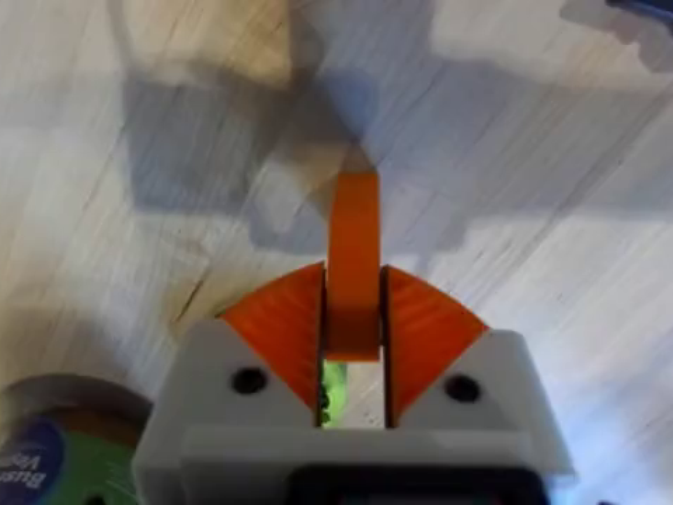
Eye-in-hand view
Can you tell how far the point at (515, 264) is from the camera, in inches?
10.2 inches
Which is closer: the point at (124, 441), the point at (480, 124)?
the point at (480, 124)
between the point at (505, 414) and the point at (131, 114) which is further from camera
the point at (131, 114)
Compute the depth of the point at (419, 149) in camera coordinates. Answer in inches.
9.1 inches
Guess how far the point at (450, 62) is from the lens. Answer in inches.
8.4 inches
